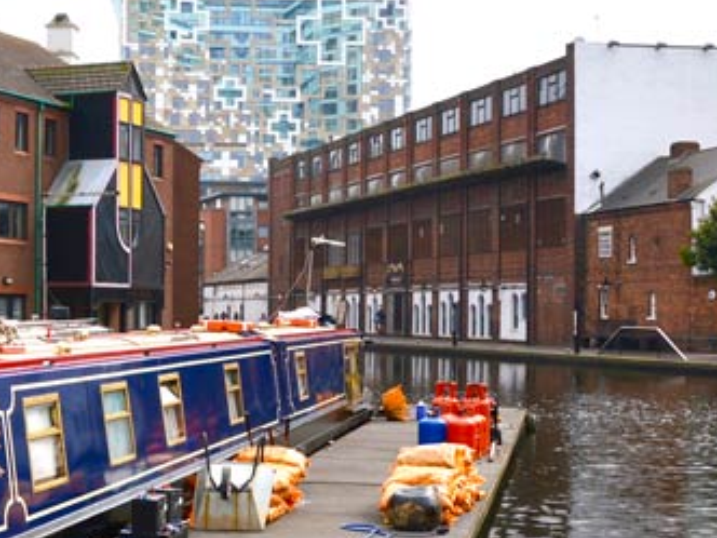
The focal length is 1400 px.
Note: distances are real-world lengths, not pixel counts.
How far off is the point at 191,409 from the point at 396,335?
58.1 metres

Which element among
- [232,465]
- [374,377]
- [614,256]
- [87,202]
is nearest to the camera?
[232,465]

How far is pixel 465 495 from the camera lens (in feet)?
54.5

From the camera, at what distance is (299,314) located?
27060 mm

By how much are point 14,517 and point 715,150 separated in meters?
50.7

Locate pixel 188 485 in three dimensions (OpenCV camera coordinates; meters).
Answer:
(-1.92, 2.47, 15.89)

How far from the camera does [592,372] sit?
5001cm

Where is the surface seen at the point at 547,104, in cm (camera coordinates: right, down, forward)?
(791, -697, 6306)

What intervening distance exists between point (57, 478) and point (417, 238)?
6152 centimetres

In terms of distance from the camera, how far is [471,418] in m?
22.2

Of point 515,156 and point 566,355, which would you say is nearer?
point 566,355

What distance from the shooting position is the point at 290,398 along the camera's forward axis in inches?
878

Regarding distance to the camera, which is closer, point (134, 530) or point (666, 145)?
point (134, 530)

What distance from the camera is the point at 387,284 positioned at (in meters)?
76.3

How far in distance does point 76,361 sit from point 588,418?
21.8 meters

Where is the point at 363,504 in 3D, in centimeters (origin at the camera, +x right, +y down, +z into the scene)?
(6, 281, 1681)

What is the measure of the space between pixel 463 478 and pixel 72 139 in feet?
89.6

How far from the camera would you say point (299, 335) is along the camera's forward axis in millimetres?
23920

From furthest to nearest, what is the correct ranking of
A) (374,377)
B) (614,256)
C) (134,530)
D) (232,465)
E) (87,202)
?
(614,256), (374,377), (87,202), (232,465), (134,530)

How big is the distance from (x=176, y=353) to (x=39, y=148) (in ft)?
81.6

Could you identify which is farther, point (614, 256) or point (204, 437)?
point (614, 256)

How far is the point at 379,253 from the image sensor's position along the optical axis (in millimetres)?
77713

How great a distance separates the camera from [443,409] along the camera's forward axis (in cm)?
2370
